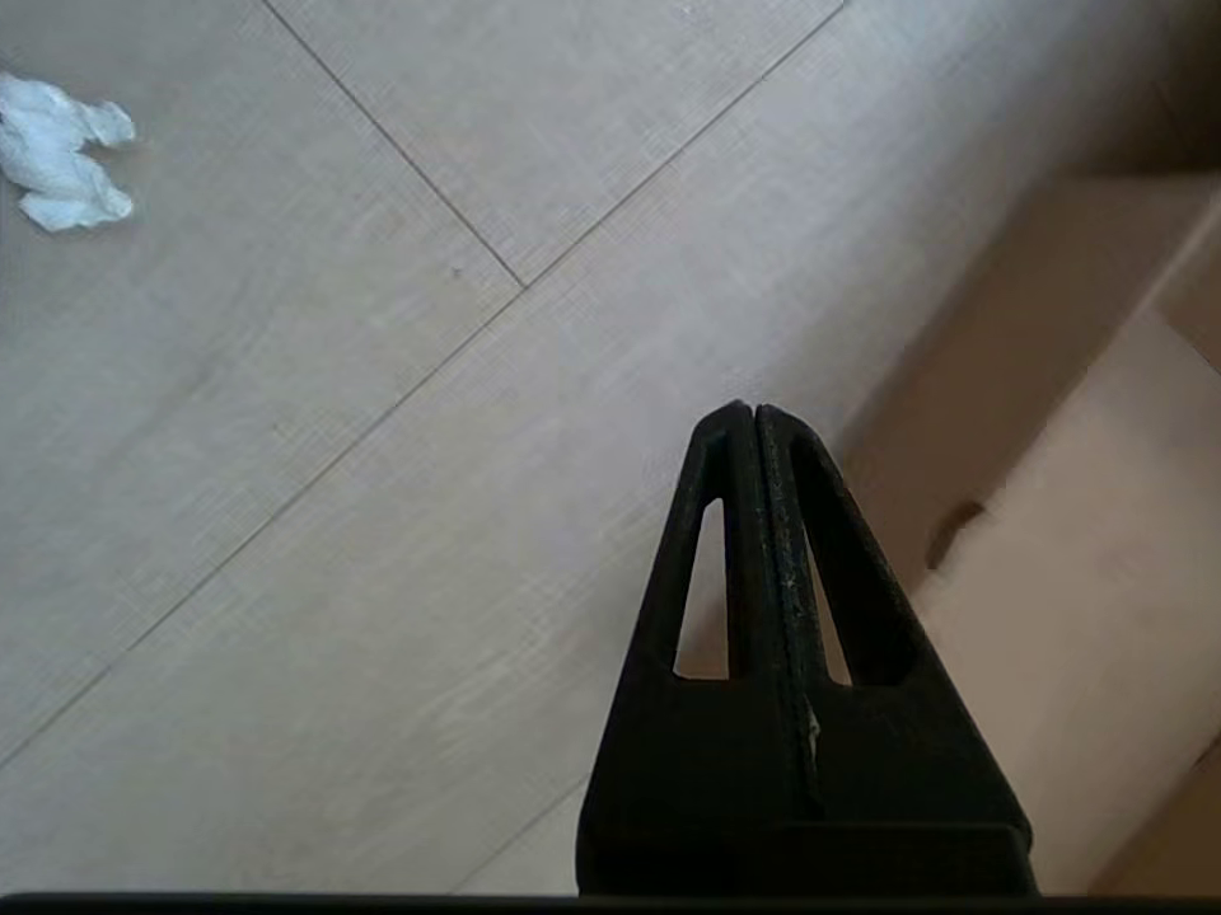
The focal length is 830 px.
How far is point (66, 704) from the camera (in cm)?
40.9
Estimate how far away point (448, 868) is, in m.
0.473
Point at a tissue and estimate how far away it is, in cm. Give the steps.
Position in the image: (45, 128)
Edge pixels: (61, 89), (61, 230)
Span in pixels = 230 − 89 = 141 px
Physical span ≈ 5.5 cm
Depth = focal length × physical span / span in pixels = 830 × 5.5 / 141 = 32.4 cm
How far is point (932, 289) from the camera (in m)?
0.416
